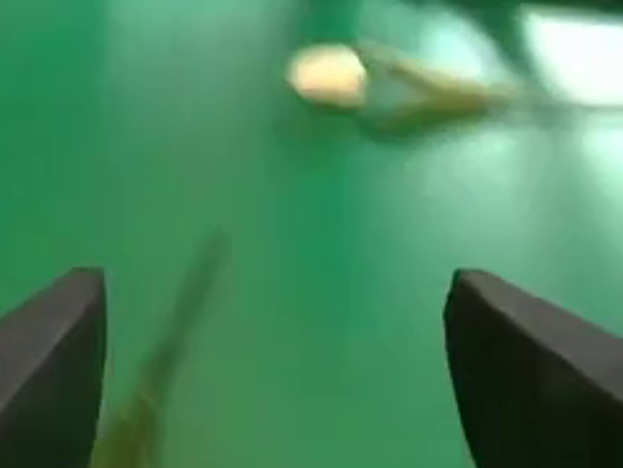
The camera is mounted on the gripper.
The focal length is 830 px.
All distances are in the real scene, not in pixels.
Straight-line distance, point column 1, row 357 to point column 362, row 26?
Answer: About 585 mm.
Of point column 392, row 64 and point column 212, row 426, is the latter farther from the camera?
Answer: No.
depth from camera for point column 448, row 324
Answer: About 99 mm.
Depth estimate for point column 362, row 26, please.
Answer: About 632 mm.
